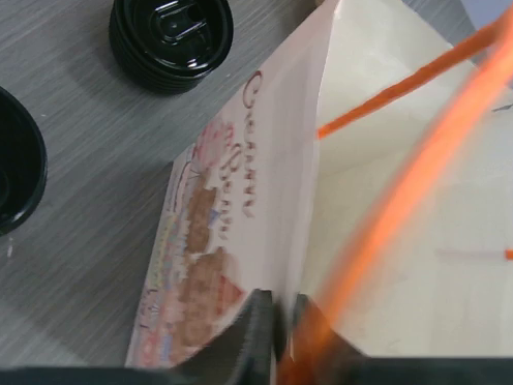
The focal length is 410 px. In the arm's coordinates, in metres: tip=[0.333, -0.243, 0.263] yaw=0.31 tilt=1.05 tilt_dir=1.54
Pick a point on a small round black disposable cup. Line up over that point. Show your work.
Small round black disposable cup: pixel (2, 154)
Where the gripper would land: (154, 288)
Gap right in the picture ≈ -0.105 m
Gap up in the picture ≈ 0.090 m
Picture right, in the arm's axes = (cos(yaw), sin(yaw)) = (cos(0.31), sin(0.31)) = (0.952, 0.305)
Picture up, in the arm's axes = (-sin(yaw), cos(yaw)) = (-0.305, 0.952)
Move = gap right × picture right + gap up × picture up = -0.105 × (0.952, 0.305) + 0.090 × (-0.305, 0.952) = (-0.127, 0.054) m
New position = tip + move = (0.333, -0.243) + (-0.127, 0.054) = (0.206, -0.189) m
Length of the move = √((-0.127)² + 0.054²) = 0.138 m
Lined up already (within 0.02 m)? 0.138 ≥ 0.02, so no
